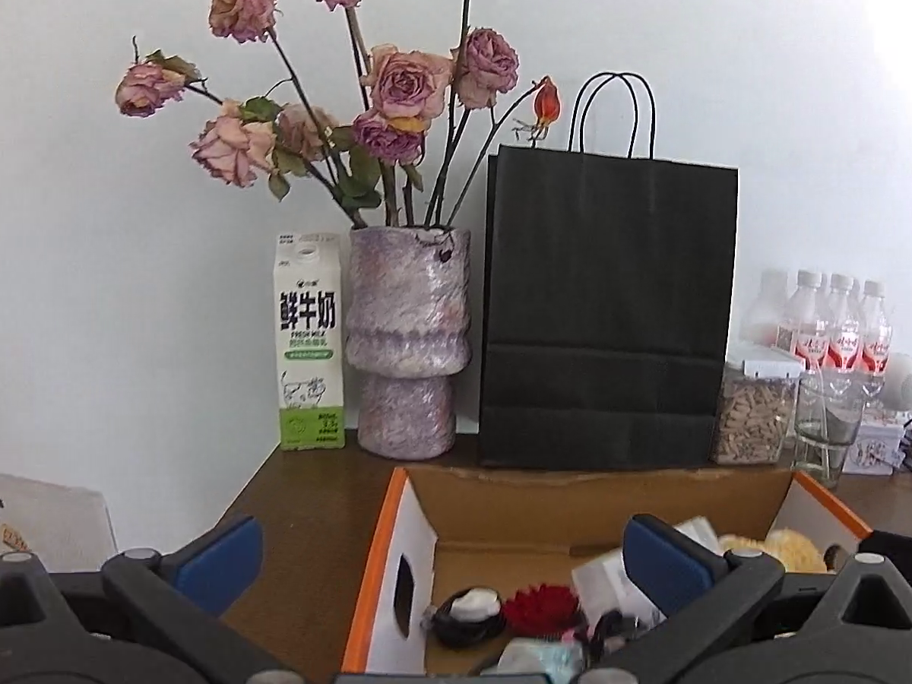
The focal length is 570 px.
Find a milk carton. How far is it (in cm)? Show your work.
Location: (306, 260)
Edge pixels: (305, 234), (314, 447)
Apparent size = sqrt((314 - 305)^2 + (447 - 234)^2) = 213 px
Real size ≈ 23.2 cm
Depth = focal length * real size / apparent size = 570 * 23.2 / 213 = 62.1 cm
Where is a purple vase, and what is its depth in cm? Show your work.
Location: (408, 315)
Edge pixels: (346, 343), (467, 343)
Apparent size = 467 - 346 = 121 px
Real size ≈ 12.4 cm
Depth = focal length * real size / apparent size = 570 * 12.4 / 121 = 58.4 cm
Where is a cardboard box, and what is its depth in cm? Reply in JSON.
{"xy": [450, 527], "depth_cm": 42.4}
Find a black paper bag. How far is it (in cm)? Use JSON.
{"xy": [610, 256], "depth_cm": 54.2}
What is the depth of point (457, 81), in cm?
44.2
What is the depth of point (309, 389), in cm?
60.0
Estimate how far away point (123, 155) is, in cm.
63.5
